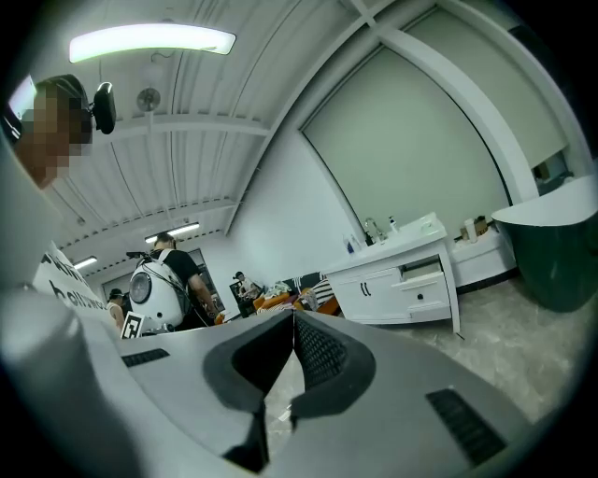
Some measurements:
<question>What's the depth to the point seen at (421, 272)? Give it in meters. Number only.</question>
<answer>0.73</answer>
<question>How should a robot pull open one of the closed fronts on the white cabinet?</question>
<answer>Grip its dark handle and pull gently outward.</answer>
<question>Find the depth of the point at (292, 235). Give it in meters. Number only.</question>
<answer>2.22</answer>
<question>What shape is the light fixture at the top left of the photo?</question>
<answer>Long and narrow</answer>
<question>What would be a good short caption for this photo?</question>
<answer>Gripper's view of a workshop-like room</answer>
